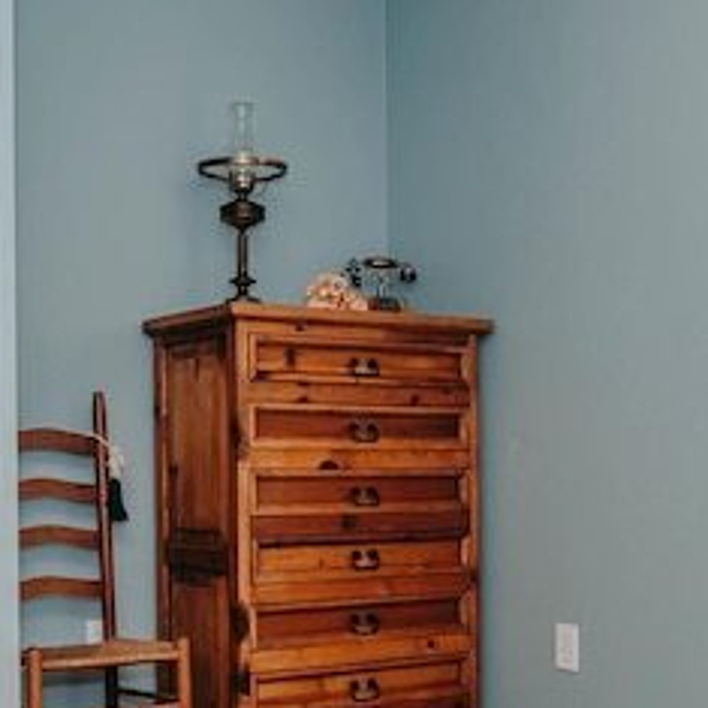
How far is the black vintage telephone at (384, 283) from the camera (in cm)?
389.6
